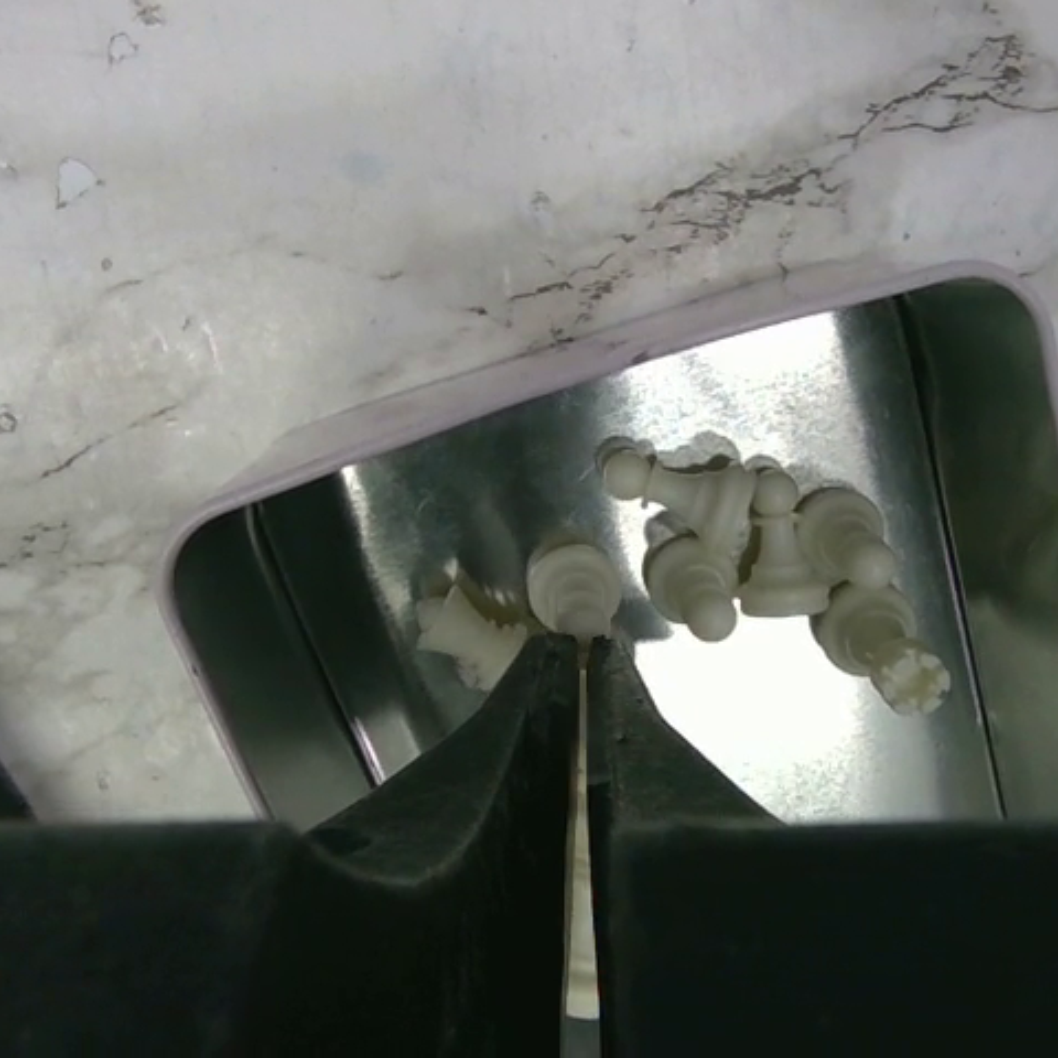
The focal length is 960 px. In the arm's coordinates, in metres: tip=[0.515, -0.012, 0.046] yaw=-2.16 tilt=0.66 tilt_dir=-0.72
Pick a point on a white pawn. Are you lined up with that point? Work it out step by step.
White pawn: pixel (783, 594)
Going straight down, the gripper lands at: (574, 612)
Offset right in the image: about 0.034 m
Offset up in the image: about 0.006 m
Image right, in the arm's axes = (cos(yaw), sin(yaw)) = (cos(-2.16), sin(-2.16)) = (-0.556, -0.831)
Image up, in the arm's axes = (-sin(yaw), cos(yaw)) = (0.831, -0.556)
Move = offset right * image right + offset up * image up = 0.034 * (-0.556, -0.831) + 0.006 * (0.831, -0.556) = (-0.014, -0.032) m
New position = tip + move = (0.515, -0.012) + (-0.014, -0.032) = (0.501, -0.044) m
Distance to move = sqrt((-0.014)^2 + (-0.032)^2) = 0.035 m
Lined up (within 0.02 m)? 0.035 >= 0.02, so no
